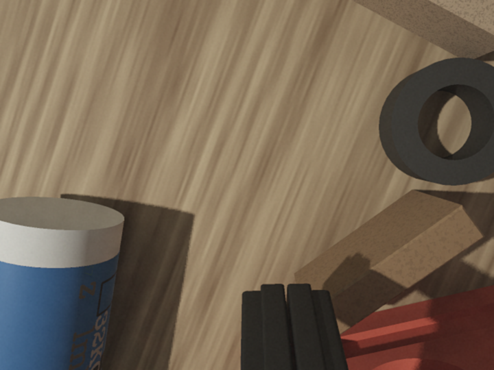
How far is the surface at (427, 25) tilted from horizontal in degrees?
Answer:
90
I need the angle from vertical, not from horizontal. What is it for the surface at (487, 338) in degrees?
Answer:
0
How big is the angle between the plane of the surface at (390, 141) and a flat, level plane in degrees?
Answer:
89
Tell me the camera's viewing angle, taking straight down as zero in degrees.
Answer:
7
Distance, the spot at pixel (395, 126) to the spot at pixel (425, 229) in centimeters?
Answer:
4.8
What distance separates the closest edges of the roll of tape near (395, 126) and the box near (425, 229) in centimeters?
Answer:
0.6
